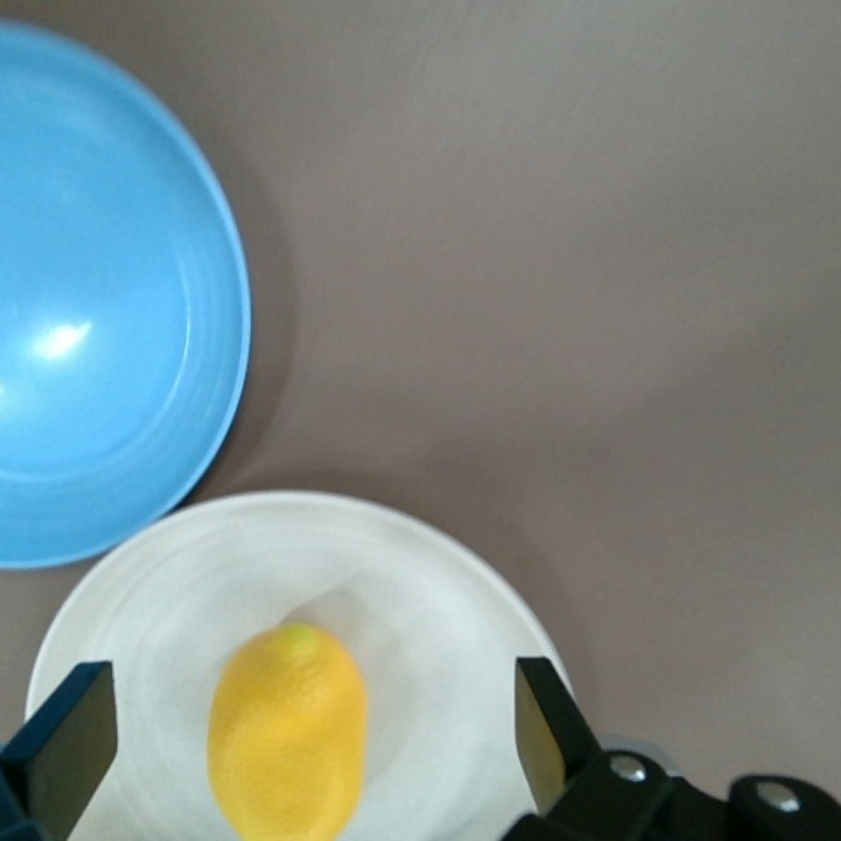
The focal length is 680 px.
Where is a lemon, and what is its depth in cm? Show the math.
Pixel: (289, 727)
Endpoints: (209, 731), (367, 731)
Span in the image = 367 - 209 = 158 px
Actual span ≈ 5.9 cm
Depth = focal length · actual span / span in the image = 680 · 5.9 / 158 = 25.4 cm
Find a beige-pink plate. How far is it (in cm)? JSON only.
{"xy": [444, 579], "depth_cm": 27.0}
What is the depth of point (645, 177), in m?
0.255
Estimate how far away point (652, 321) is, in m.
0.264
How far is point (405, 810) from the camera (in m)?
0.295
